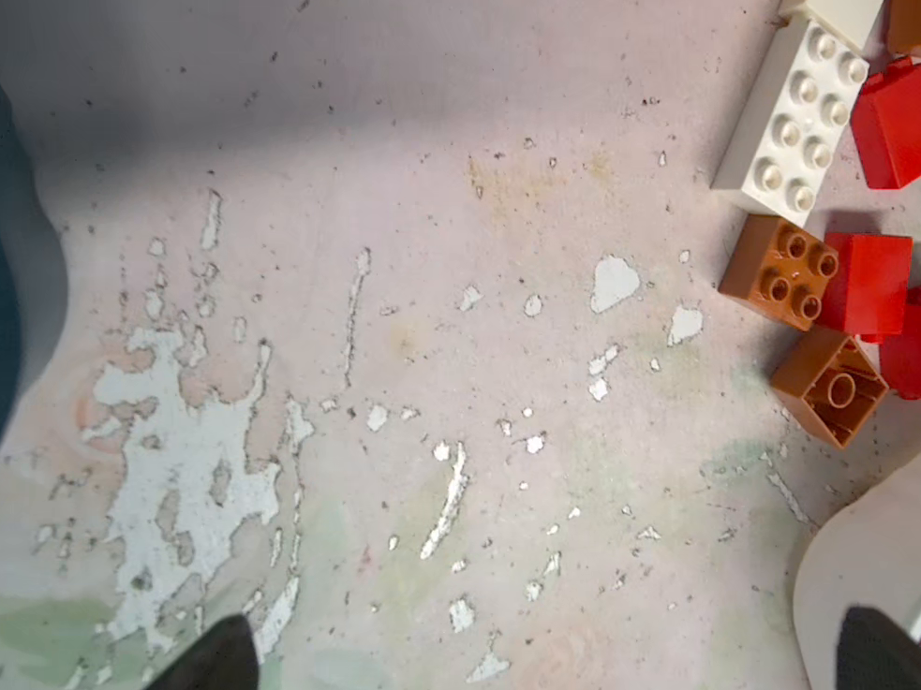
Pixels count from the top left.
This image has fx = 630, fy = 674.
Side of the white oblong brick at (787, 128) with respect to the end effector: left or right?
right
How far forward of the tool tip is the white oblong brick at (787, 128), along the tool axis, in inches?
6.3
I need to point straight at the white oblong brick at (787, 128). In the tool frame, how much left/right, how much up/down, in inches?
right 3.4, up 1.0
